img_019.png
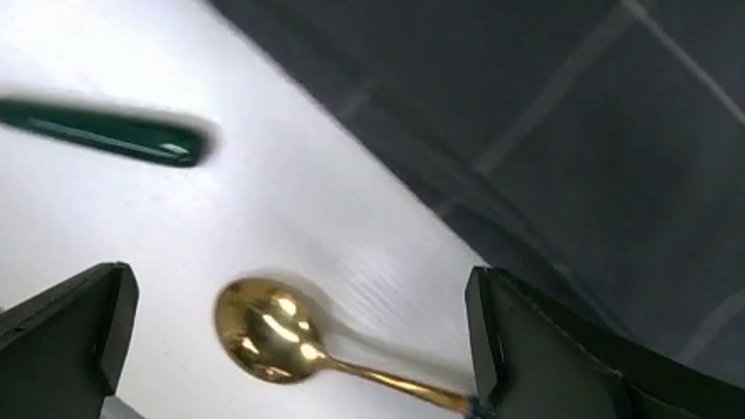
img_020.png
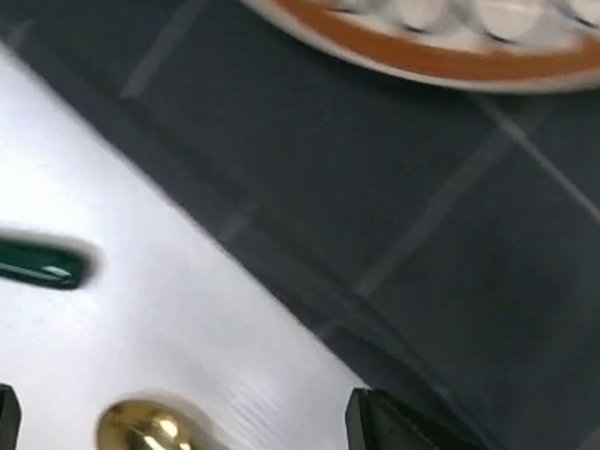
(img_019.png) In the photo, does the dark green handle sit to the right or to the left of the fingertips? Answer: left
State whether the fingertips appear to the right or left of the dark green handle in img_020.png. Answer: right
